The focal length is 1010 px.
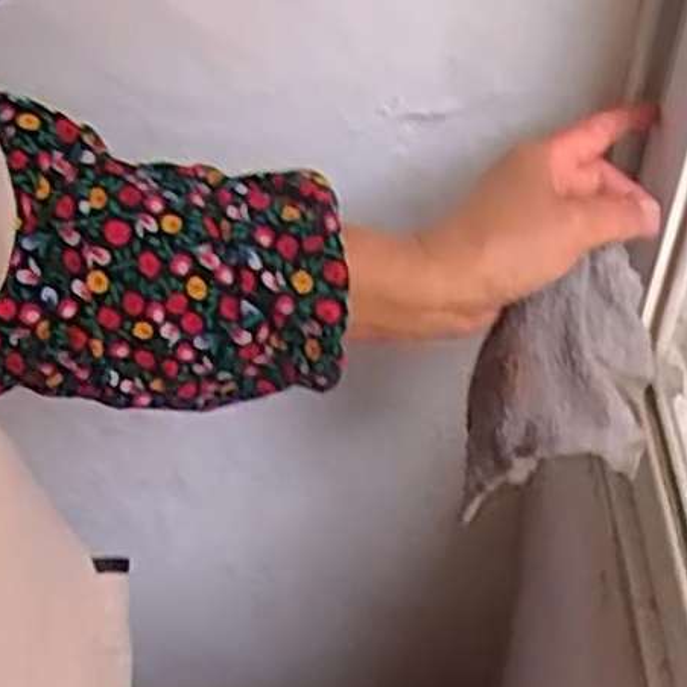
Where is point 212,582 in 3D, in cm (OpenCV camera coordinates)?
(-11.6, 21.1, 89.8)

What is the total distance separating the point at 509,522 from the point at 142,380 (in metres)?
0.46

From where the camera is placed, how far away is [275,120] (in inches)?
19.61

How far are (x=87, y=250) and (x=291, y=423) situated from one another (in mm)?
345

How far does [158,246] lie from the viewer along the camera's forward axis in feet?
1.31

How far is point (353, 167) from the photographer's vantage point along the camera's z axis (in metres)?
0.52

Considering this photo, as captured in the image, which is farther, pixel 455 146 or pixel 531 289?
pixel 455 146

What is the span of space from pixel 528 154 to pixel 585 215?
0.126ft

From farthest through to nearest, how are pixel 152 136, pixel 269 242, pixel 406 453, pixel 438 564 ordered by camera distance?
pixel 438 564
pixel 406 453
pixel 152 136
pixel 269 242

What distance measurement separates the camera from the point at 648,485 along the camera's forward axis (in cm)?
49.5

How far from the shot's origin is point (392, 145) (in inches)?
20.33

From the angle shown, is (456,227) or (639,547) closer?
(456,227)

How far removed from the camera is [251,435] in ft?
2.43

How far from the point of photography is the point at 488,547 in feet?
2.78

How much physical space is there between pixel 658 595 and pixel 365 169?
0.838 feet

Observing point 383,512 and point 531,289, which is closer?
point 531,289

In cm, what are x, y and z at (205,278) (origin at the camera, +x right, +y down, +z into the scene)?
(-5.5, -2.6, 40.5)

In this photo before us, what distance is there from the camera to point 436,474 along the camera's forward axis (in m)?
0.77

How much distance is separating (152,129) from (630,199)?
23.4 centimetres

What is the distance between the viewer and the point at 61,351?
41.0cm

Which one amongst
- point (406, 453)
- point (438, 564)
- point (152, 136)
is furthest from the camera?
point (438, 564)

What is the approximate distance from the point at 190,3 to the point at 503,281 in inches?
7.41

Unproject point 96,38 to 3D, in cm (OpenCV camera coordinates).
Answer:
(-11.3, -14.0, 45.8)
